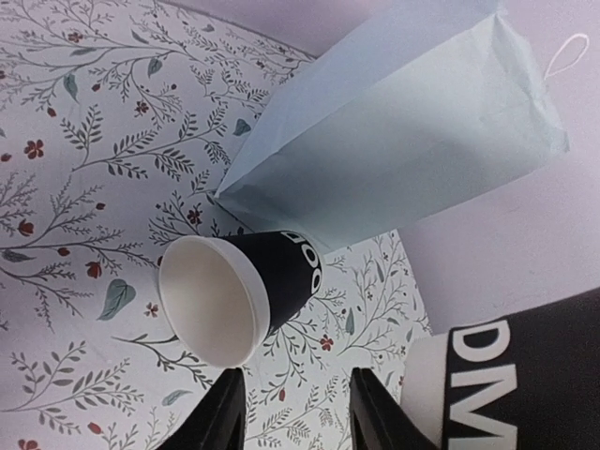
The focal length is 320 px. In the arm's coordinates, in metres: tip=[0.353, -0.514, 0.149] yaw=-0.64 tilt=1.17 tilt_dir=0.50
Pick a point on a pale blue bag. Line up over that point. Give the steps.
Pale blue bag: pixel (426, 112)
Where the gripper would land: (148, 376)
Error right in the picture ~ 0.063 m
Error up in the picture ~ 0.144 m
Picture right, in the arm's axes = (cos(yaw), sin(yaw)) = (cos(-0.64), sin(-0.64)) = (0.802, -0.597)
Picture up, in the arm's axes = (-sin(yaw), cos(yaw)) = (0.597, 0.802)
Move = error right * picture right + error up * picture up = 0.063 * (0.802, -0.597) + 0.144 * (0.597, 0.802) = (0.136, 0.078) m
New position = tip + move = (0.353, -0.514) + (0.136, 0.078) = (0.489, -0.436) m
Distance to move = sqrt(0.136**2 + 0.078**2) = 0.157 m
Lined up to begin with (within 0.02 m)? 0.157 >= 0.02, so no
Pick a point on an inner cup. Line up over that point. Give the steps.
Inner cup: pixel (194, 290)
Where the gripper would land: (148, 376)
Error right in the picture ~ 0.015 m
Error up in the picture ~ 0.062 m
Picture right, in the arm's axes = (cos(yaw), sin(yaw)) = (cos(-0.64), sin(-0.64)) = (0.802, -0.597)
Picture up, in the arm's axes = (-sin(yaw), cos(yaw)) = (0.597, 0.802)
Move = error right * picture right + error up * picture up = 0.015 * (0.802, -0.597) + 0.062 * (0.597, 0.802) = (0.049, 0.041) m
New position = tip + move = (0.353, -0.514) + (0.049, 0.041) = (0.402, -0.473) m
Distance to move = sqrt(0.049**2 + 0.041**2) = 0.064 m
Lined up to begin with (within 0.02 m)? 0.064 >= 0.02, so no
